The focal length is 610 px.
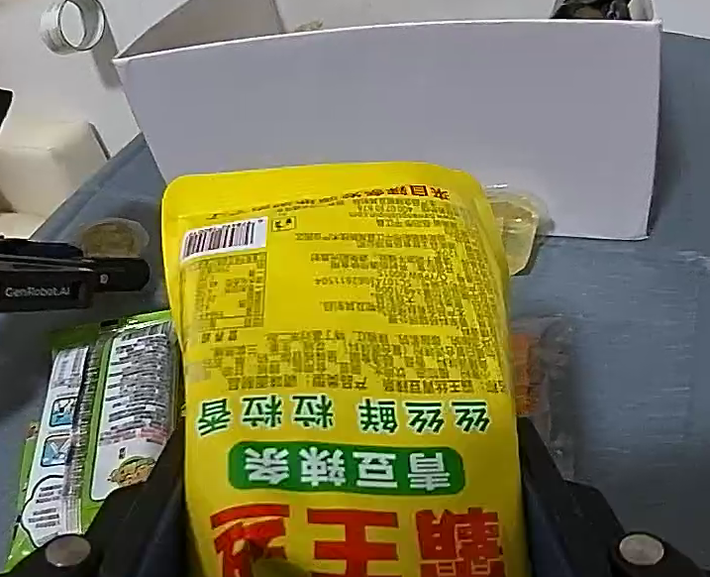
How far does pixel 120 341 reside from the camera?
0.278 m

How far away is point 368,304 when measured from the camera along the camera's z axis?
0.114 metres

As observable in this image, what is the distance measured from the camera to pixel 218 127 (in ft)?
1.044

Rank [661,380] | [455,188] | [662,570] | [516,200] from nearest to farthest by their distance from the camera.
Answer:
[662,570], [455,188], [661,380], [516,200]

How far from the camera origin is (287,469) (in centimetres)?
9.2

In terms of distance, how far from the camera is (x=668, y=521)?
0.620ft

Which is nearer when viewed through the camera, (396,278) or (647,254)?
(396,278)

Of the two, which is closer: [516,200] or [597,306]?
[597,306]

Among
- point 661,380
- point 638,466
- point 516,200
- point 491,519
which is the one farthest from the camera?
point 516,200

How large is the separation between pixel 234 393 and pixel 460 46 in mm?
199

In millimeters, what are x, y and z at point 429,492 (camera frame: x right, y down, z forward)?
(12, 32, 91)

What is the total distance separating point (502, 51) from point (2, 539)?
317 millimetres

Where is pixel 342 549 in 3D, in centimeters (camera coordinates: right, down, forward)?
(-0.2, 3.9, 8.5)

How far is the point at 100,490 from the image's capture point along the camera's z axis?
0.209 metres

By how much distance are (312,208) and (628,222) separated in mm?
211

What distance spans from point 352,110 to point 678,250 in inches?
7.05

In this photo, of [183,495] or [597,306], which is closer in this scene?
[183,495]

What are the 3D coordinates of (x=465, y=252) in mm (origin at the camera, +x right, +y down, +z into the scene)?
(23, -7, 126)

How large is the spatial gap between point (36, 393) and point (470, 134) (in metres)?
0.266

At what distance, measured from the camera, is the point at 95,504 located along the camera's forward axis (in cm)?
20.5

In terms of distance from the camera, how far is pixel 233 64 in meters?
0.284

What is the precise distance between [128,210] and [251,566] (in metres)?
0.371

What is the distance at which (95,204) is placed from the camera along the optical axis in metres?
0.430
